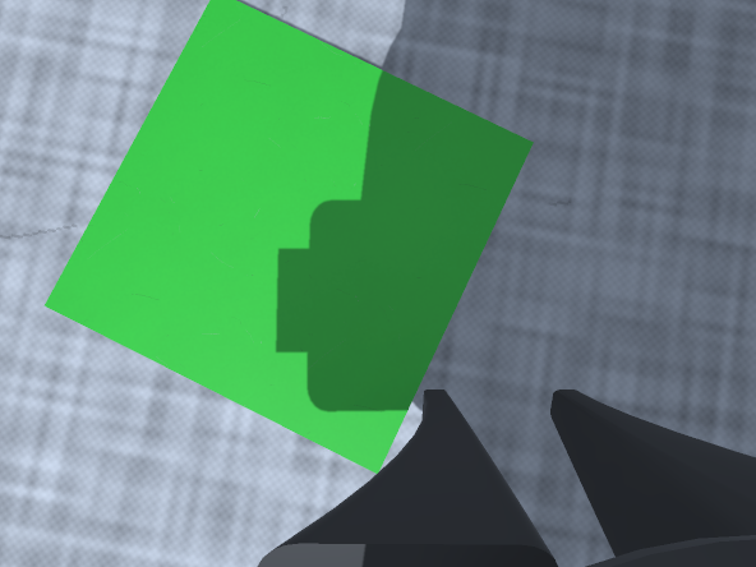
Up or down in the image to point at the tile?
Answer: Up.
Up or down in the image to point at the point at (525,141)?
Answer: Up.
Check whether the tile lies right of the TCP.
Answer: No.
